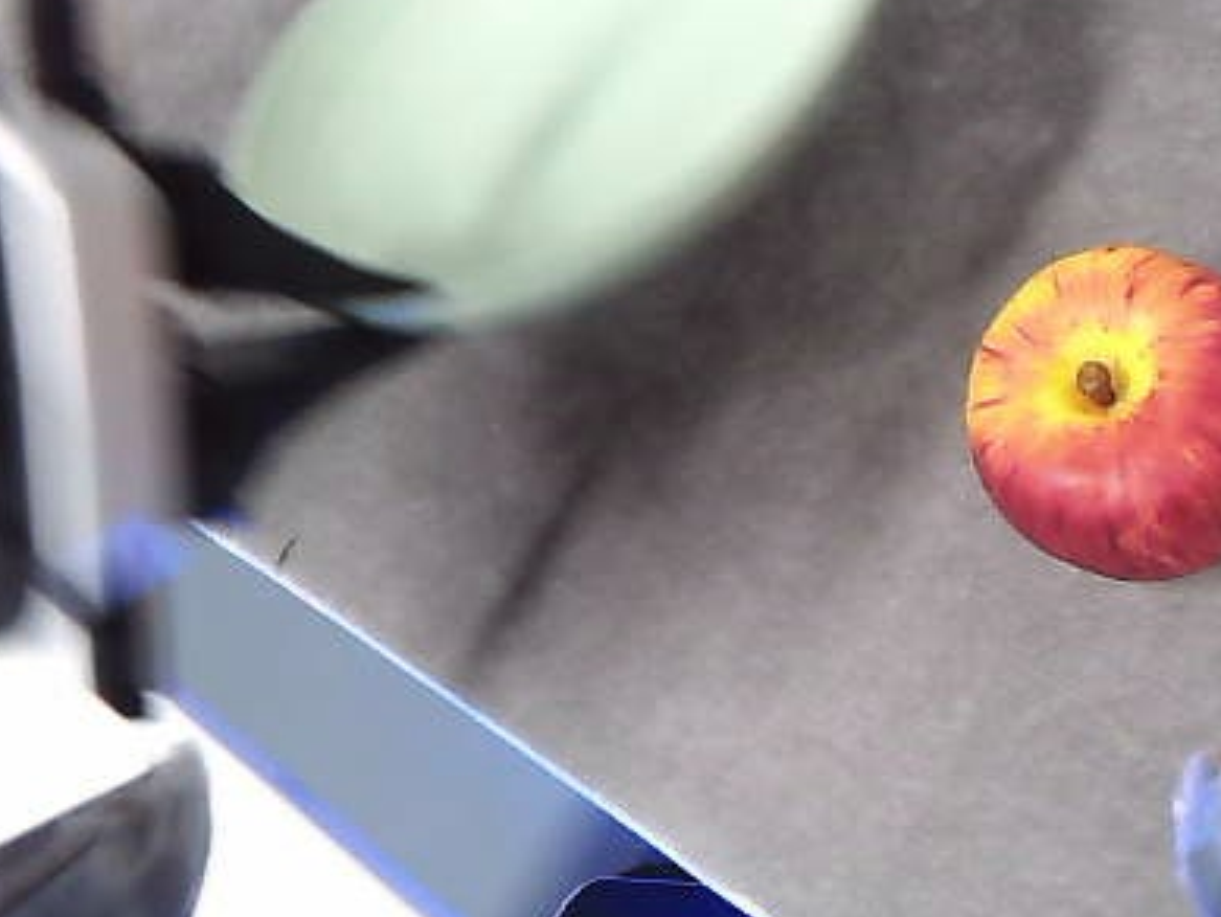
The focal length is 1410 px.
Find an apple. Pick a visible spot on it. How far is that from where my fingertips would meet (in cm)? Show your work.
Where the fingertips would meet: pixel (705, 793), depth ≈ 13.4 cm
Apple: pixel (1131, 409), depth ≈ 29.5 cm
Ahead = object depth - fingertip depth = 29.5 - 13.4 = 16.1 cm
Right of the fingertips ≈ 8.9 cm
Down from the fingertips ≈ -4.9 cm
Distance = √(ahead² + right² + down²) = √(16.1² + 8.9² + (-4.9)²) = 19.0 cm
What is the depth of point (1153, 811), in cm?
32.6
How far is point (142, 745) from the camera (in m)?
0.44
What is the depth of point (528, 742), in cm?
39.4
